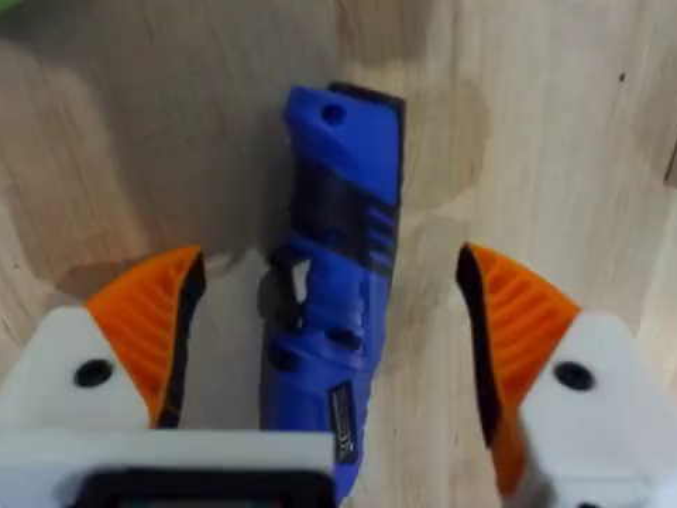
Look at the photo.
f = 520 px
[INFO] true distance the blue screwdriver at (334,282) to pixel (521,222) (centimetres): 11
[INFO] the blue screwdriver at (334,282) distance to camera (centimetres): 20
[INFO] pixel (202,321)/pixel (20,292) closer to camera: pixel (20,292)
[INFO] distance from pixel (200,28) to pixel (436,95) (centimetres): 9
[INFO] pixel (64,273) depth (centimetres): 18
